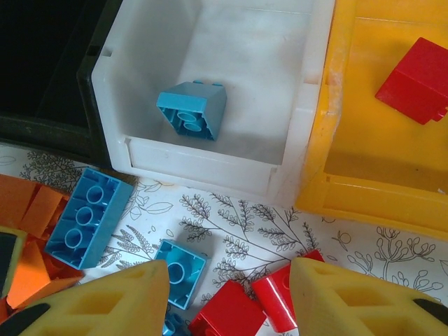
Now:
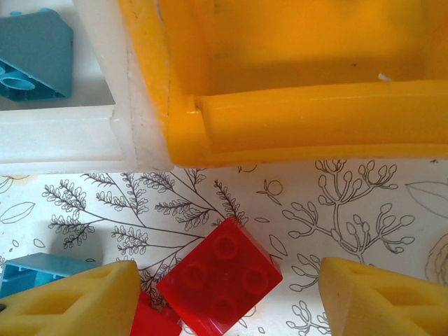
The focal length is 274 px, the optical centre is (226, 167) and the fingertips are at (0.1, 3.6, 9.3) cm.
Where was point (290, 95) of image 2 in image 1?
[382, 187]
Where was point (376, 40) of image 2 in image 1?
[435, 158]
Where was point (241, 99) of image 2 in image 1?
[352, 181]
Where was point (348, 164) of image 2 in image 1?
[400, 235]
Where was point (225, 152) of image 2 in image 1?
[331, 208]
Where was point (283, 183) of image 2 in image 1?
[352, 237]
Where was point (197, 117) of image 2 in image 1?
[326, 185]
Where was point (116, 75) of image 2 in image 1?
[293, 154]
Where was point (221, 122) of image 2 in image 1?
[336, 191]
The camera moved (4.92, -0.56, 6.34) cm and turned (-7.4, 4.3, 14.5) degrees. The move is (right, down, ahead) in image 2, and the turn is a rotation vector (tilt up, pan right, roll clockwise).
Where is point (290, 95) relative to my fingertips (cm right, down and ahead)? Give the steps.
Match in image 1: (382, 187)
Lens distortion: small
With the camera's turn undone = (382, 187) rotated by (7.4, -4.3, -14.5) degrees = (353, 116)
Disparity in x = 353 - 290 = 63 px
Pixels from centre = 353 - 226 = 127 px
Depth = (focal length × move right - pixels from centre × move ahead) / disparity = (274 × 4.92 - 127 × 6.34) / 63 = (1348.08 - 805.18) / 63 = 542.9 / 63 = 8.6 cm
Right of the camera = (x - centre x) × depth / focal length = (290 - 226) × 8.6 / 274 = 2.0 cm
Down from the camera = (y - centre y) × depth / focal length = (95 - 167) × 8.6 / 274 = -2.3 cm
From the fingertips = (right, down, depth) - fingertips = (2.0, -2.3, 8.6) - (0.1, 3.6, 9.3) = (1.9, -5.9, -0.7) cm
If I closed now, would that point be between the fingertips? no
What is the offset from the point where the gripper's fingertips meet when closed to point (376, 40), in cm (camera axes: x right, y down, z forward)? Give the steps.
Match in image 1: (435, 158)
Lens distortion: small
With the camera's turn undone = (435, 158) rotated by (7.4, -4.3, -14.5) degrees = (396, 76)
Disparity in y = 76 - 40 = 36 px
Pixels from centre = 76 - 167 = -91 px
Depth = (focal length × move down - pixels from centre × move ahead) / disparity = (274 × (-0.56) - (-91) × 6.34) / 36 = (-153.44 - (-576.94)) / 36 = 423.5 / 36 = 11.8 cm
Right of the camera ≈ 6.6 cm
Down from the camera ≈ -5.6 cm
From the fingertips = (right, down, depth) - fingertips = (6.6, -5.6, 11.8) - (0.1, 3.6, 9.3) = (6.5, -9.2, 2.5) cm
If I closed now, would that point be between the fingertips? no
